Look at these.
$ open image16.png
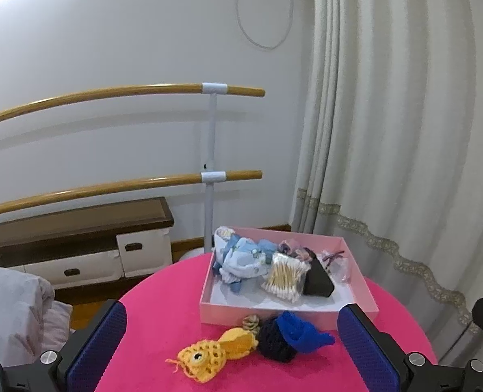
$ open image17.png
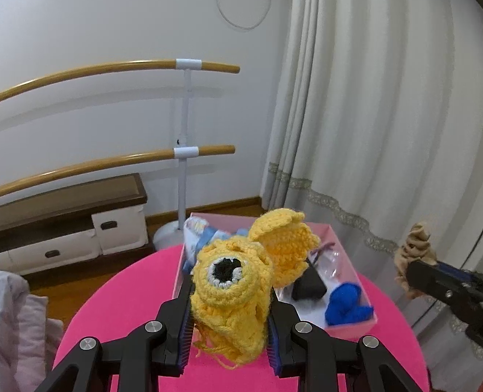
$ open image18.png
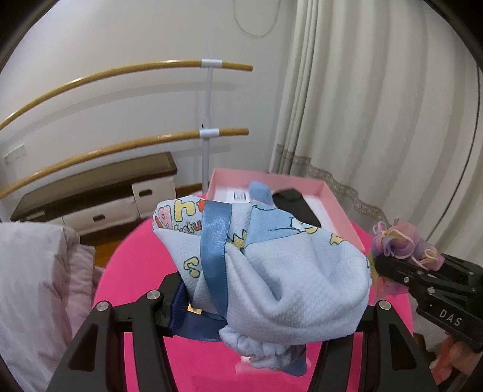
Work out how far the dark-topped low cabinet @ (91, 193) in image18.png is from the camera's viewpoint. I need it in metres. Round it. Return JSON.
{"value_m": 1.02}

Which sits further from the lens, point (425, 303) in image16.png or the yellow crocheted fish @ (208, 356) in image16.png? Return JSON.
{"value": "point (425, 303) in image16.png"}

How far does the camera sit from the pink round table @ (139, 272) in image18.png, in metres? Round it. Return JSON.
{"value_m": 0.32}

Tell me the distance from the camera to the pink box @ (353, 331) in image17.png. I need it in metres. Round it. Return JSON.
{"value_m": 0.27}

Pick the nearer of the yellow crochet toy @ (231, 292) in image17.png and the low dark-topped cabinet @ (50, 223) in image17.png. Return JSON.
{"value": "yellow crochet toy"}

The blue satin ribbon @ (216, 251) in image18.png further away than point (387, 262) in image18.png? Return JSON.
{"value": false}

